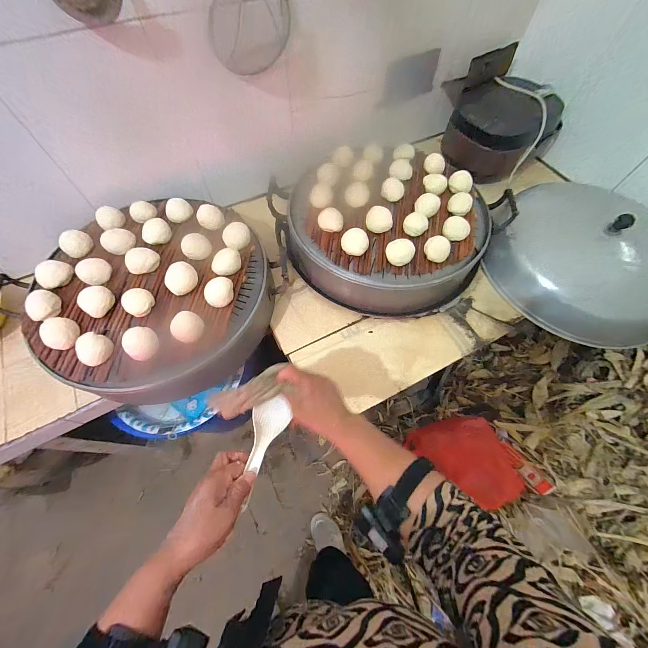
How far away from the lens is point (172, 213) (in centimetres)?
71.8

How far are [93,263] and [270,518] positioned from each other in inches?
42.96

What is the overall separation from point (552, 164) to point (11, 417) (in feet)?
6.01

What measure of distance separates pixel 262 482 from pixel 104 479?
0.61 m

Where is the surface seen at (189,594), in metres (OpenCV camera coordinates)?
(-0.489, 0.986, 1.029)

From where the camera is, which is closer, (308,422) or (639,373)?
(308,422)

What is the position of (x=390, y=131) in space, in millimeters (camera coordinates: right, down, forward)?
(247, -713, 1047)

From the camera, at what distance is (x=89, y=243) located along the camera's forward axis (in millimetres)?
675

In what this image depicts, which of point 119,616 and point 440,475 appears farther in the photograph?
point 440,475

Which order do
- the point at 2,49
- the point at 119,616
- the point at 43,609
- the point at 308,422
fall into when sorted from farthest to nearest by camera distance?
the point at 43,609
the point at 2,49
the point at 308,422
the point at 119,616

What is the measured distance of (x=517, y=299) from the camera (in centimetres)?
77.6

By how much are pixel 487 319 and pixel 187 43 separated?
972mm

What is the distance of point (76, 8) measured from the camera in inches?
18.78

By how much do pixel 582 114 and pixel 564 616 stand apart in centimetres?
137.2

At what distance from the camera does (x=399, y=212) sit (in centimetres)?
74.9

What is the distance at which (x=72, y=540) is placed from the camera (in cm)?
104.6

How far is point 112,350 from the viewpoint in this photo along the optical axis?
1.895ft

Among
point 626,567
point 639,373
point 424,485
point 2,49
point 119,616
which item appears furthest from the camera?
point 626,567

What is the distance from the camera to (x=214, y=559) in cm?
107.5

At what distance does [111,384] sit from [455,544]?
618 millimetres

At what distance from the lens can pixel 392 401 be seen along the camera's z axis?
118.9cm

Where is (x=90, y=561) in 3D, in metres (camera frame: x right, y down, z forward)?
(-0.848, 0.863, 1.027)

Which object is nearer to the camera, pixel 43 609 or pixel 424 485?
pixel 424 485
